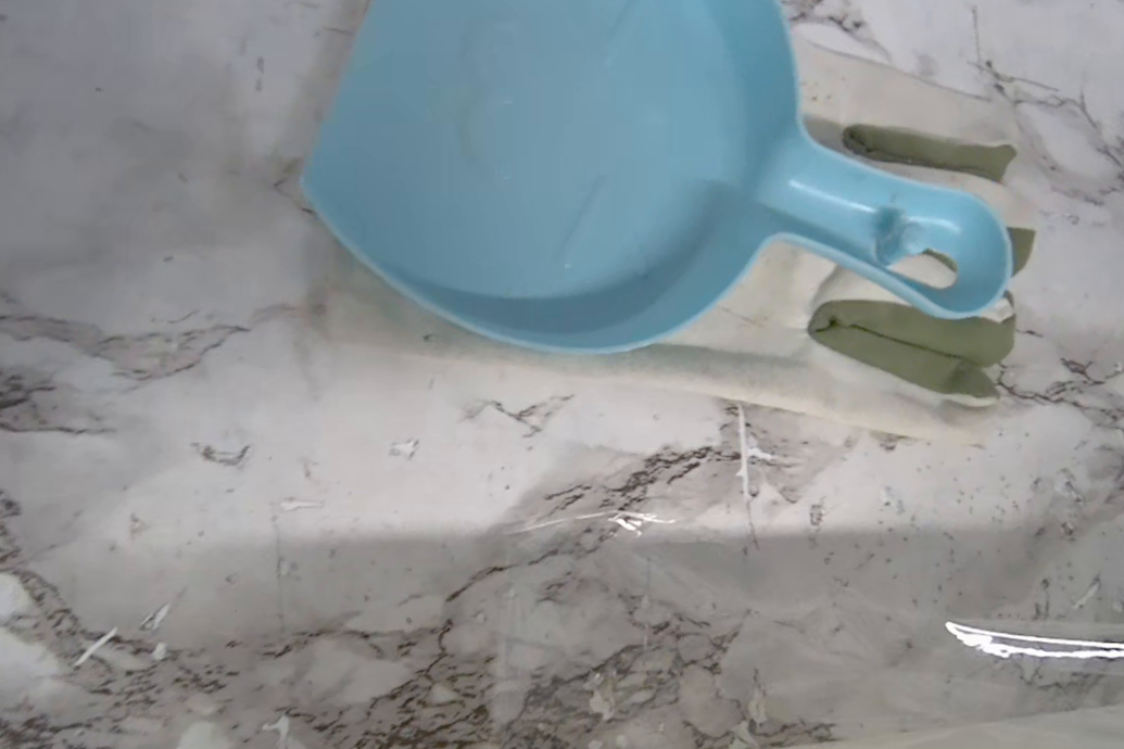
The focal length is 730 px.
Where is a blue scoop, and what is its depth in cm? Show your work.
Position in the image: (568, 157)
Opposite edges: (367, 13), (1010, 276)
Apparent size = sqrt((1010 - 367)**2 + (276 - 13)**2) = 695 px
Physical size ~ 20.6 cm
Depth = focal length * physical size / apparent size = 730 * 20.6 / 695 = 21.6 cm
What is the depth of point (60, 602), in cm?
18.4
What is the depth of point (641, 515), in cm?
23.6
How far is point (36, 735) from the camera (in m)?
0.180
